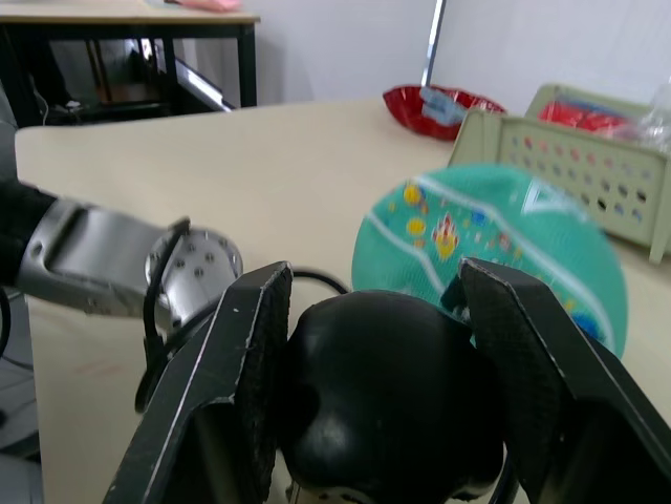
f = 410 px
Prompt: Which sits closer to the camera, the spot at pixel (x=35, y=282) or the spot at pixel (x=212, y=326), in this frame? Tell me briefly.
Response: the spot at pixel (x=212, y=326)

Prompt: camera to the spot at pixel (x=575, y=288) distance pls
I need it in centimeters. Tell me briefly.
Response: Maybe 21.1 cm.

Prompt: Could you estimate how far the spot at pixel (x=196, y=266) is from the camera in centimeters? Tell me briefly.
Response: 24.7 cm, roughly.

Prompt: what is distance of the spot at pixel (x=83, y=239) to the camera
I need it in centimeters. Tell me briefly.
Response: Estimated at 24.0 cm.

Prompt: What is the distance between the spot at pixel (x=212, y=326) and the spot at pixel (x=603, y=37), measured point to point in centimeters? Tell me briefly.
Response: I get 84.7 cm.

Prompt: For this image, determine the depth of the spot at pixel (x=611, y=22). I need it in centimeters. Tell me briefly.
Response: That's 66.1 cm.

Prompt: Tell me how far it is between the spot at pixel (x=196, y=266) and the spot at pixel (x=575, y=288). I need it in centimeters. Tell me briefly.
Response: About 21.1 cm apart.

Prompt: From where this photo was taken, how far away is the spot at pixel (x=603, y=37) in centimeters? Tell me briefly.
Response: Depth: 67.5 cm.

